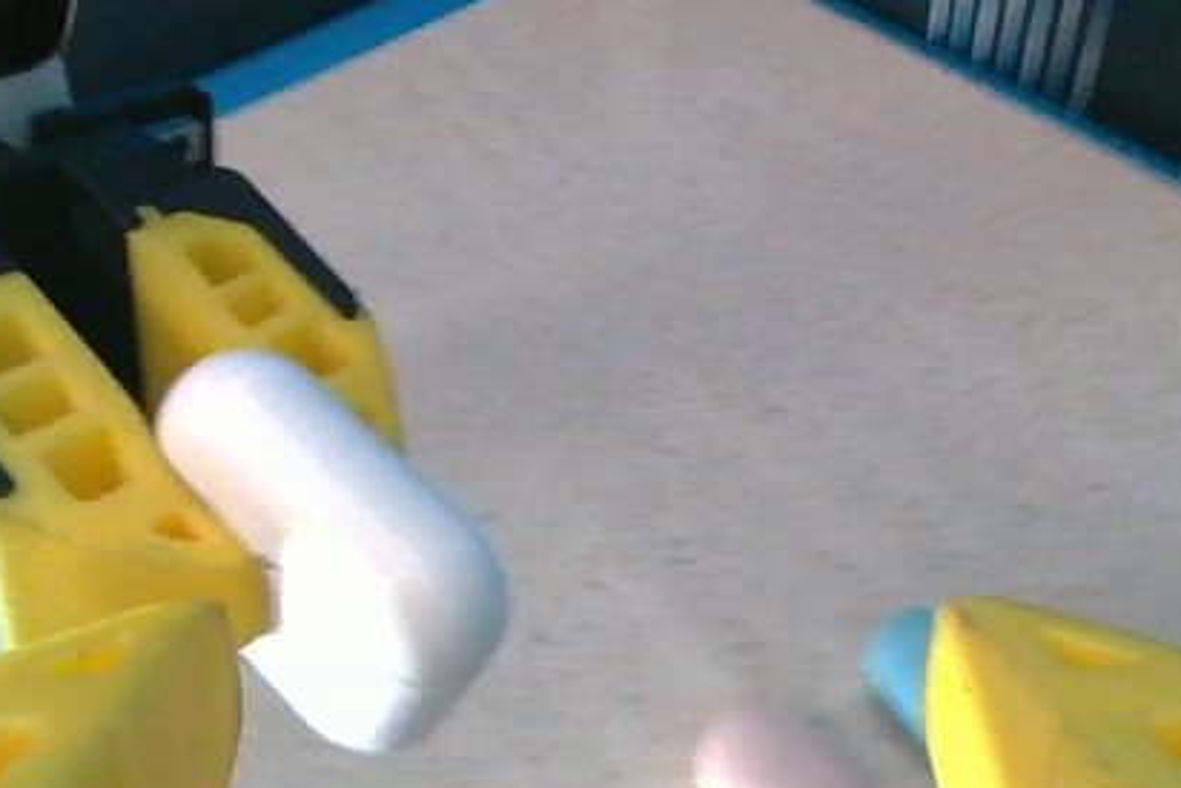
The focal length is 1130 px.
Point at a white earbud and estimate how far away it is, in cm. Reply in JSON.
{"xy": [391, 617], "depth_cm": 14.2}
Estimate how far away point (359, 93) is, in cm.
77.8
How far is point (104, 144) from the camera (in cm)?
19.5
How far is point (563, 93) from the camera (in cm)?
74.7
